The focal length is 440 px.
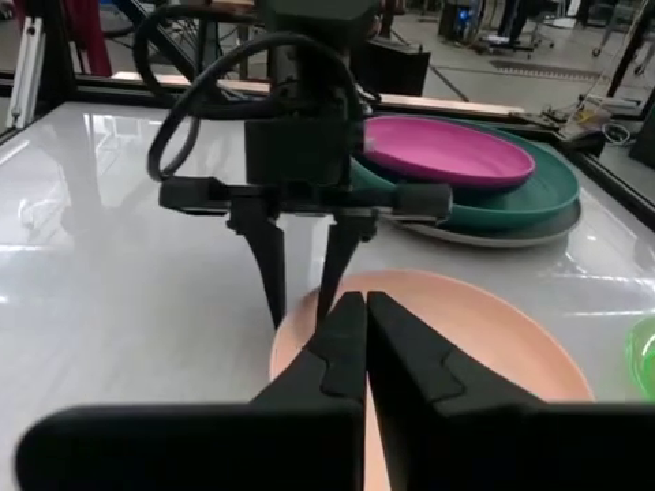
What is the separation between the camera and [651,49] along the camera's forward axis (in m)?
4.132

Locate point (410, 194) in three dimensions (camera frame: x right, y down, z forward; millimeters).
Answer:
(52, -32, 281)

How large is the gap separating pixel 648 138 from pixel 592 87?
1.364 metres

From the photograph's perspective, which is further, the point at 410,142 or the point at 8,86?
the point at 8,86

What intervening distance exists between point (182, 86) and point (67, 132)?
0.614 feet

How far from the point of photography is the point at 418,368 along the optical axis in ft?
0.225

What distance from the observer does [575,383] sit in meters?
0.273

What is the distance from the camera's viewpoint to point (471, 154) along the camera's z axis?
503mm

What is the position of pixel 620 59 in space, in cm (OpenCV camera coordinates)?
(274.6, -174.9, 419.4)

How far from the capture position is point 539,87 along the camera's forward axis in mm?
4272

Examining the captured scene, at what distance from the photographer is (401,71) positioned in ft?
8.734

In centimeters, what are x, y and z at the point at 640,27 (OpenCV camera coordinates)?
(254.5, -177.0, 363.6)

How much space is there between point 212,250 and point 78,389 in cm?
15.1

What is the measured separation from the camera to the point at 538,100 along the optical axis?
3.943 meters

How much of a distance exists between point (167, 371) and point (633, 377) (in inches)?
12.03

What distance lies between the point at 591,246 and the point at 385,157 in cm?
22.2

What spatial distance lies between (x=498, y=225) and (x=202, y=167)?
31.4 centimetres

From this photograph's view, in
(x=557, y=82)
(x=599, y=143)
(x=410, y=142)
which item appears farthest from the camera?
(x=557, y=82)

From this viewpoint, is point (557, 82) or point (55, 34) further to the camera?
point (557, 82)

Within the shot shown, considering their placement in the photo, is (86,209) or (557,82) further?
(557,82)

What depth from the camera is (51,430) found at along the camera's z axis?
3.5 cm

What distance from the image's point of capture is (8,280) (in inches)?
12.31

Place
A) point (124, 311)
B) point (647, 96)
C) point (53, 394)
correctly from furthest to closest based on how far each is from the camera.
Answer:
point (647, 96), point (124, 311), point (53, 394)
